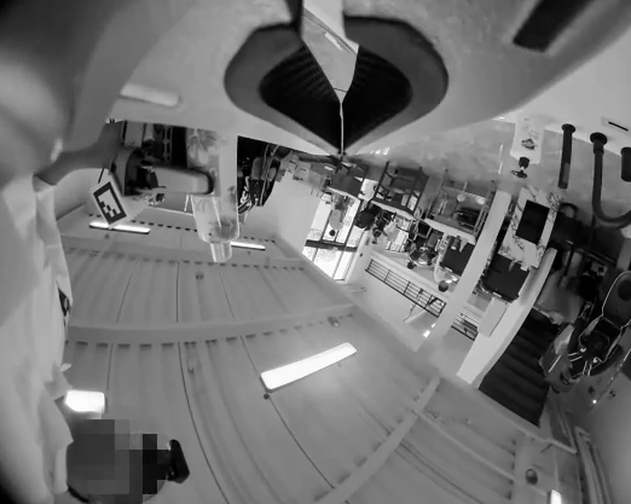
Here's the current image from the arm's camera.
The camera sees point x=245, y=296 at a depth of 2.99 meters.
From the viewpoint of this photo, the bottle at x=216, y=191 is 0.21 meters away.
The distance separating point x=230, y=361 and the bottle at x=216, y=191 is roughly 2.21 meters.
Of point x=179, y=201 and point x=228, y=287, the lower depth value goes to point x=228, y=287.
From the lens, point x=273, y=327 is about 2.46 meters away.
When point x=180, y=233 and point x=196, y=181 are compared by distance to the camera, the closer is point x=196, y=181.
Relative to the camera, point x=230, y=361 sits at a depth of 1.80 meters.
